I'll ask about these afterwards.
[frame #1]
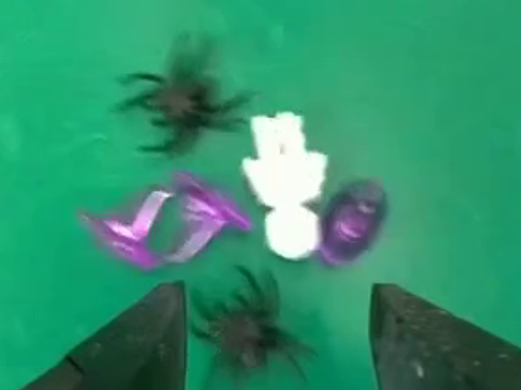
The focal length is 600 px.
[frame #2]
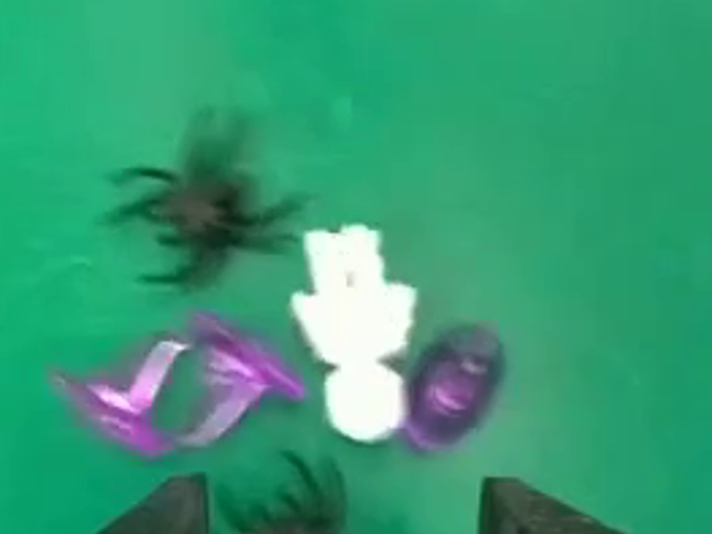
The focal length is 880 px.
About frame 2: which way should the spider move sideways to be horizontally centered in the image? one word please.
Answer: Right
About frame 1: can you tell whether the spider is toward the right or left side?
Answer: Left
